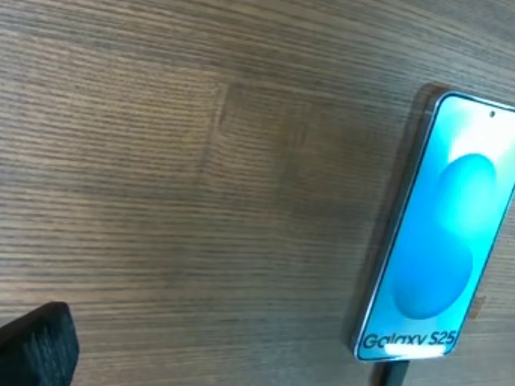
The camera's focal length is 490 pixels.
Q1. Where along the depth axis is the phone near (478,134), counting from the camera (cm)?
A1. 23.4cm

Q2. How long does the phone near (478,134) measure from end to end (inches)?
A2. 5.6in

